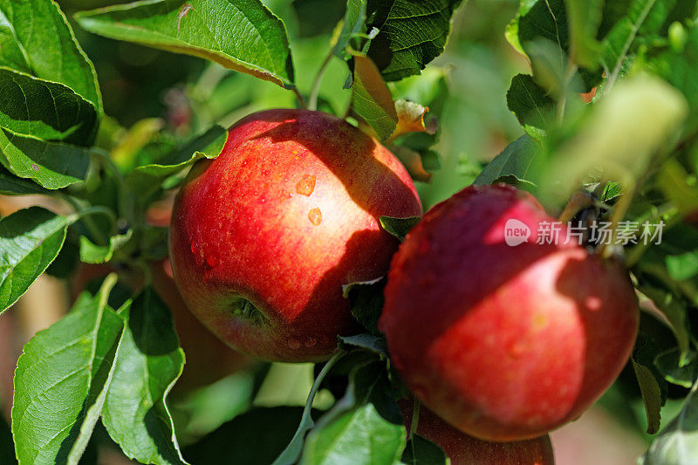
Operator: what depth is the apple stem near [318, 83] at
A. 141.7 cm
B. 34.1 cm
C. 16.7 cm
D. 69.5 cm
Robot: B
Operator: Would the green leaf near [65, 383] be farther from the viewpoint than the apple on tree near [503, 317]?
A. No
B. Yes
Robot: B
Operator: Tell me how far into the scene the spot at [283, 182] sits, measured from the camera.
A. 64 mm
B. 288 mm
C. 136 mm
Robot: B
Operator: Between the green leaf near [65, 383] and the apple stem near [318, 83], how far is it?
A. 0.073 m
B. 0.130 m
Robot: B
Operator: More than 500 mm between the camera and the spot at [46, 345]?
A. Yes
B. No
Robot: B
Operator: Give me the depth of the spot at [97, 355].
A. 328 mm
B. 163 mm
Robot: A
